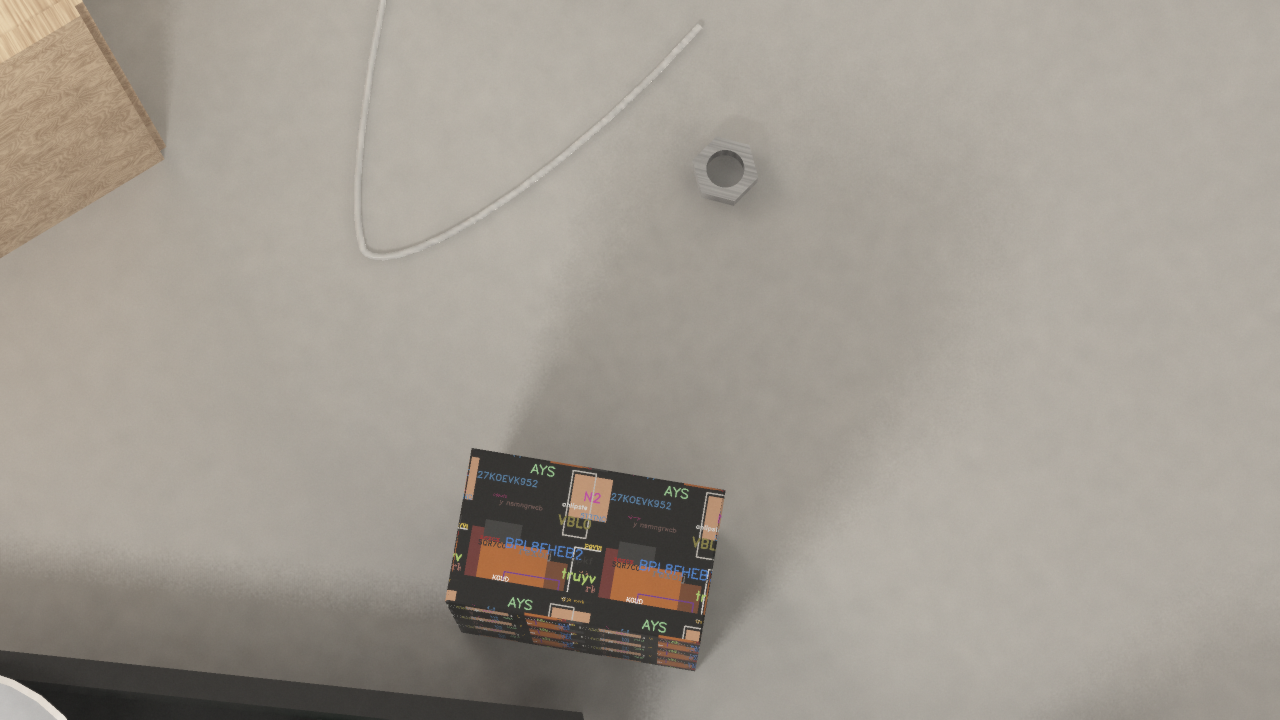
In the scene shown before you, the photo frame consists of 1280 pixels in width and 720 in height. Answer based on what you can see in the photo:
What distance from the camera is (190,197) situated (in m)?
2.07

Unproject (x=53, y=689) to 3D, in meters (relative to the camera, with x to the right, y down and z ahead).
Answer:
(-0.251, 0.141, 2.024)

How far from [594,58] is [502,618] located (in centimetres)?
29.1

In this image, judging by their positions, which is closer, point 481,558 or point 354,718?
point 481,558

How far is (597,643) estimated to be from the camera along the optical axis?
196.7cm

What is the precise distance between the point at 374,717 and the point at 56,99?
0.30 m

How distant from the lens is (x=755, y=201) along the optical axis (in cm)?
206.9

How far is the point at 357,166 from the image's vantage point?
206.8 cm

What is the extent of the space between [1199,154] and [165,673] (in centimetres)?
50.5

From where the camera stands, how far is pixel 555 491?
1.88 metres

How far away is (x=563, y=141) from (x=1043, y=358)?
0.23 meters

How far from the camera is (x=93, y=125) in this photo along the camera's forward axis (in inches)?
76.15

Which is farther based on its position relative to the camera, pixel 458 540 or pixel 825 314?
pixel 825 314

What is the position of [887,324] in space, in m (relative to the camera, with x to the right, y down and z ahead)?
(0.108, -0.015, 2.062)

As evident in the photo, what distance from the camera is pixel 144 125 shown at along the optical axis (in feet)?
6.52

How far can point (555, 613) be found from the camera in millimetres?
1869
